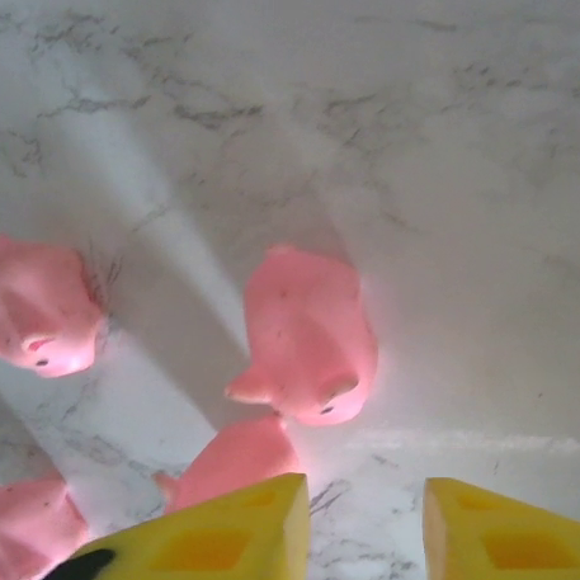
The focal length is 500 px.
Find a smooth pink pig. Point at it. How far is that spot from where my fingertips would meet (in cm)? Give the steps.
Where the fingertips would meet: pixel (367, 501), depth: about 9.3 cm
Smooth pink pig: pixel (43, 314), depth: about 15.3 cm
Ahead = object depth - fingertip depth = 15.3 - 9.3 = 6.0 cm
Right of the fingertips: about -10.0 cm
Down from the fingertips: about -3.4 cm
Total distance = sqrt(ahead^2 + right^2 + down^2) = sqrt(6.0^2 + (-10.0)^2 + (-3.4)^2) = 12.1 cm
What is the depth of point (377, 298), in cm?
13.4
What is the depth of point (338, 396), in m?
0.12
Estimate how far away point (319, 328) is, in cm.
11.8
